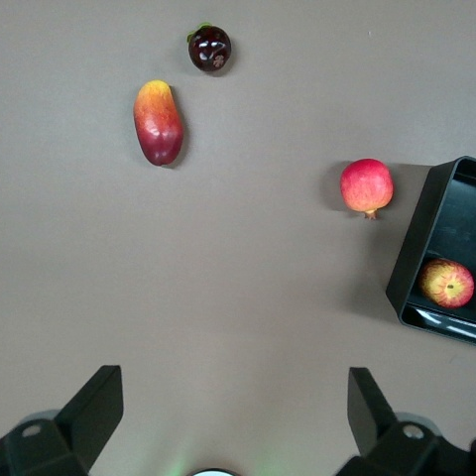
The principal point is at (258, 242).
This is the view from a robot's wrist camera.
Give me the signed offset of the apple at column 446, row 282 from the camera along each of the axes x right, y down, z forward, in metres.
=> [0.273, 0.058, 0.557]
